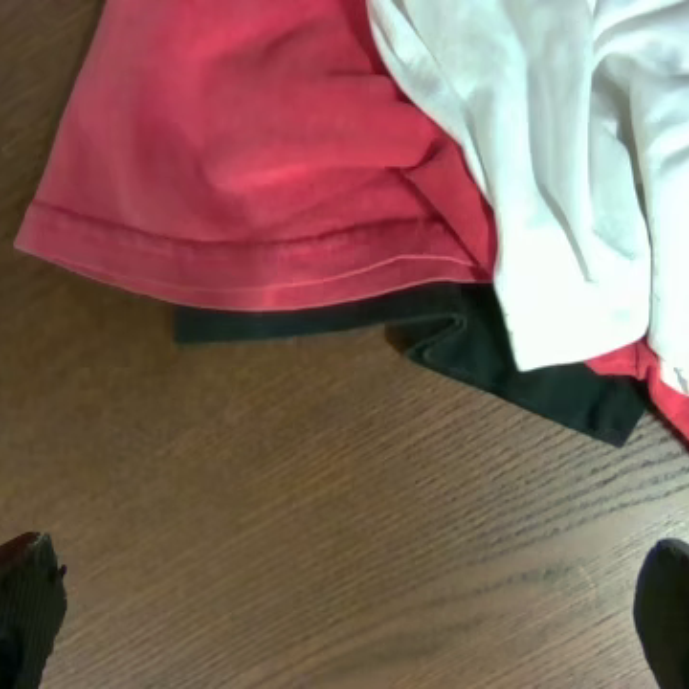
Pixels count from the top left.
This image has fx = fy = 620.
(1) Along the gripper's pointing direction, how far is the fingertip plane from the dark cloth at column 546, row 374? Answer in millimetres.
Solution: 106mm
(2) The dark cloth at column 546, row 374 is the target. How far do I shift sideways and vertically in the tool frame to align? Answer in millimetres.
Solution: 63mm right, then 21mm down
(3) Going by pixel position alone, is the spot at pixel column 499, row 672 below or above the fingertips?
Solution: below
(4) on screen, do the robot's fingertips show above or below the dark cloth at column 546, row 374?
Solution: below
